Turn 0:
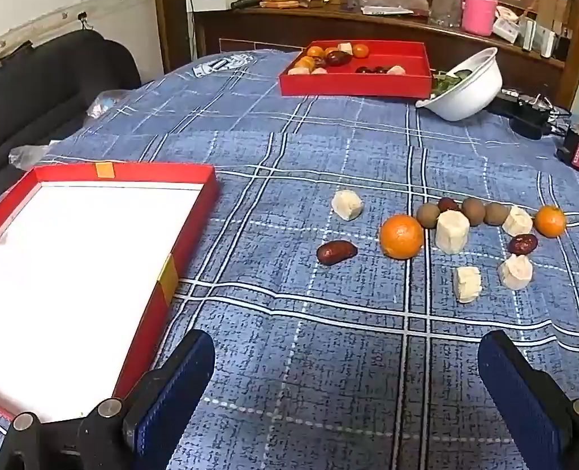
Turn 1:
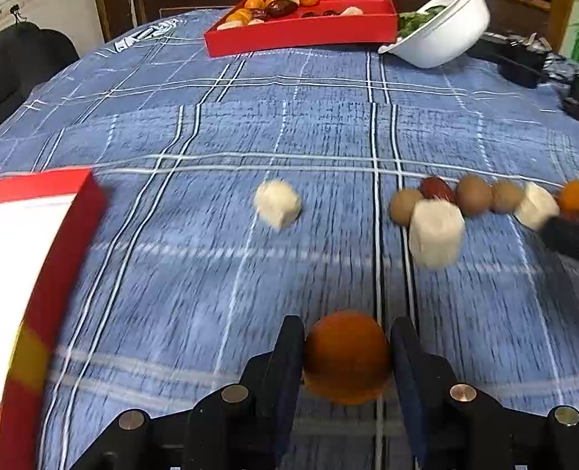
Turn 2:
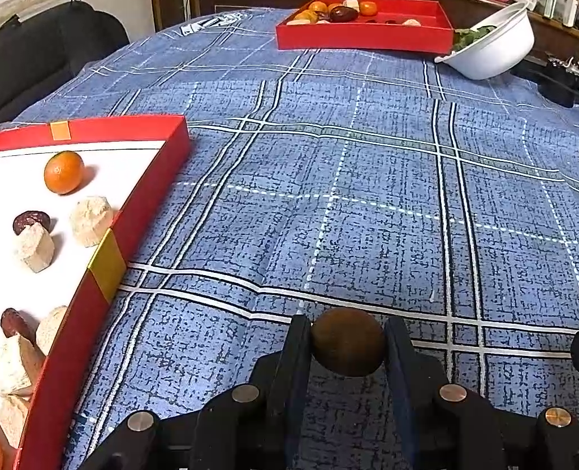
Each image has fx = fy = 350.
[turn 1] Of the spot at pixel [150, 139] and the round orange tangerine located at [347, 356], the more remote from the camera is the spot at pixel [150, 139].
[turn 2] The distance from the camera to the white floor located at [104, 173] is 23.2 cm.
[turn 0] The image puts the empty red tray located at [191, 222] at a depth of 27.4 cm.
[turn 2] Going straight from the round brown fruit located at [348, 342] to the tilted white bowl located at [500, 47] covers 36.2 cm.
